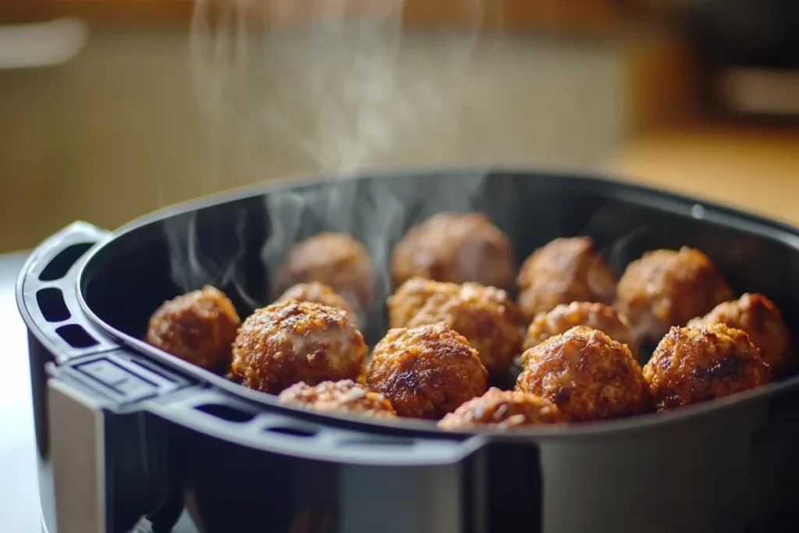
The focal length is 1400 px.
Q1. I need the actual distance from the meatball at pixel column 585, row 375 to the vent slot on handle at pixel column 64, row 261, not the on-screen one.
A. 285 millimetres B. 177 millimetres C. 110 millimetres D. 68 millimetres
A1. B. 177 millimetres

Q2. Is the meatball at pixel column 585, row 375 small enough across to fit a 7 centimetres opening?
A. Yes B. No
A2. A. Yes

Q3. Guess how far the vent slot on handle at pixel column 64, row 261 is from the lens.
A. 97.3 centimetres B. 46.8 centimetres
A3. B. 46.8 centimetres

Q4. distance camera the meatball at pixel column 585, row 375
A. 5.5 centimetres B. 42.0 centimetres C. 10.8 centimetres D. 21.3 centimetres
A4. B. 42.0 centimetres

